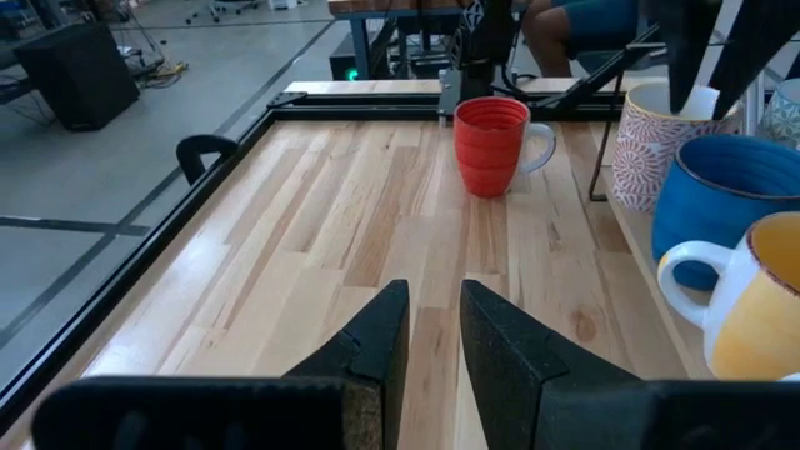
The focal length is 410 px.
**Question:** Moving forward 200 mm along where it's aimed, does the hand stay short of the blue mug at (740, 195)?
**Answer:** No

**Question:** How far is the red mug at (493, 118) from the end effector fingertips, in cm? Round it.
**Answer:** 42 cm

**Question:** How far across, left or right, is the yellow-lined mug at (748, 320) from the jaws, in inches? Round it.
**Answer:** Right by 7 in

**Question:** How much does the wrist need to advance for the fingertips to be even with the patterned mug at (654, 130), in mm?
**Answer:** 263 mm

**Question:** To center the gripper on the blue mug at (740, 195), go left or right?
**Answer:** Right

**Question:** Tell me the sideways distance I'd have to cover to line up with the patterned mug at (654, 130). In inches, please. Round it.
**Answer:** Right by 8 in

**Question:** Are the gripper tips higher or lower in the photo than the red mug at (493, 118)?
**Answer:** Lower

